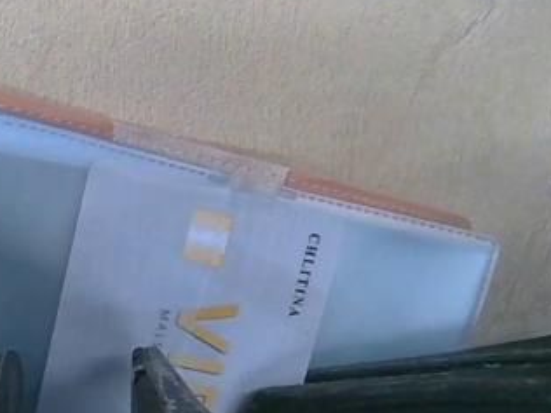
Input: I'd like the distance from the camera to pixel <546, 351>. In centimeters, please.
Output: About 15.7 centimeters from the camera.
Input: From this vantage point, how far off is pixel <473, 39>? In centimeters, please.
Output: I'd estimate 21.2 centimeters.
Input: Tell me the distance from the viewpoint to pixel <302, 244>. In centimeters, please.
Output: Close to 16.1 centimeters.
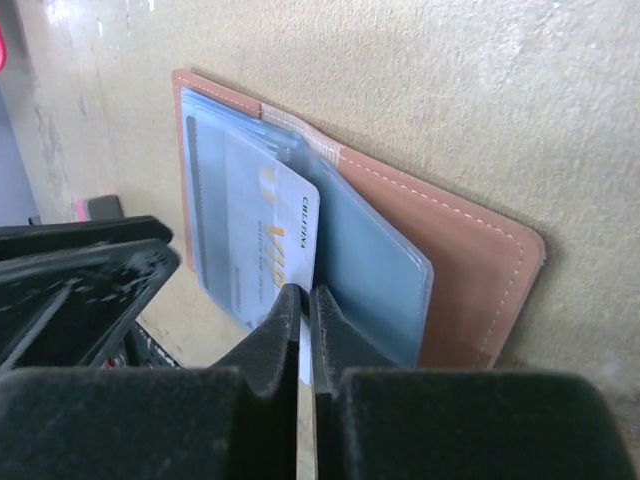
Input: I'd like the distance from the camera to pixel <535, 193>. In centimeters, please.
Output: About 9.3 centimeters from the camera.
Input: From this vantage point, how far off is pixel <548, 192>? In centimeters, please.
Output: I'd estimate 9.1 centimeters.
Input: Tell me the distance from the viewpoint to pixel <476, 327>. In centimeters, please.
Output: Close to 11.2 centimeters.
